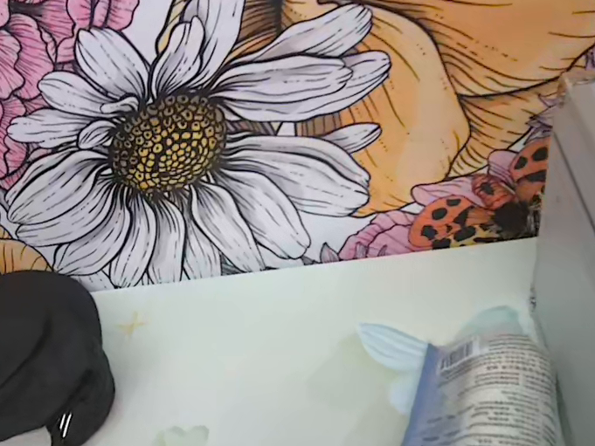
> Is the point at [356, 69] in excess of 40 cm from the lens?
Yes.
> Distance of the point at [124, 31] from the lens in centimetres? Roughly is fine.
43 cm.
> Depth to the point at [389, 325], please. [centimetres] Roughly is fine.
About 48 cm from the camera.
